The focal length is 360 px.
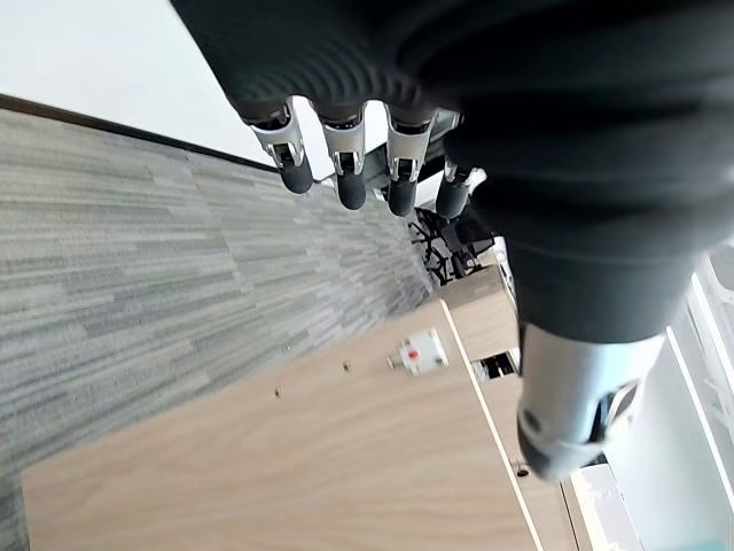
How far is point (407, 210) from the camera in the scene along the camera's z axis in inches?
7.27

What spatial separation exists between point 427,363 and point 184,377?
31.73 inches

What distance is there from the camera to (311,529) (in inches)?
13.61

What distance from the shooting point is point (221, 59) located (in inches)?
2.73

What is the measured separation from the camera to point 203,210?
123.8 cm

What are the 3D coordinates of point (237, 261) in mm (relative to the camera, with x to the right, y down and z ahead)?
(-490, -126, 1279)

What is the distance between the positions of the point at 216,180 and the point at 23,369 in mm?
925

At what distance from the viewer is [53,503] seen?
494 mm

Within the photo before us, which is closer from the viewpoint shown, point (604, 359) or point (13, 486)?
point (604, 359)

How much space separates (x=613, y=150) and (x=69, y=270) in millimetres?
1013

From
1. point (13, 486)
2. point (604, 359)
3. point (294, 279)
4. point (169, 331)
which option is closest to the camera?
point (604, 359)

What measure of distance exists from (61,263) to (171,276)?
0.258 m

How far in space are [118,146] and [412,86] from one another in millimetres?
1295

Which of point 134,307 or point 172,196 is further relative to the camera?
point 172,196

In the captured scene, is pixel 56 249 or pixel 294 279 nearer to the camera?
pixel 56 249

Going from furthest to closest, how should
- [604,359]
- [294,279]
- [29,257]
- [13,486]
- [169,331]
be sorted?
1. [294,279]
2. [169,331]
3. [29,257]
4. [13,486]
5. [604,359]

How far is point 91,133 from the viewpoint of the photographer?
0.978 m

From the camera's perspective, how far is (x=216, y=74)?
7.5 cm

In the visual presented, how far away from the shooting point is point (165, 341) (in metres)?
0.908

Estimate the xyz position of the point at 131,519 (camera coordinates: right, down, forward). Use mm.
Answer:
(-293, 269, 431)

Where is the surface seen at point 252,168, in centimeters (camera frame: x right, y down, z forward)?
(-56.4, -59.2, 165.3)

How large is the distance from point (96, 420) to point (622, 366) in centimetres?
90.7

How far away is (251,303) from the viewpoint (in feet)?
4.108
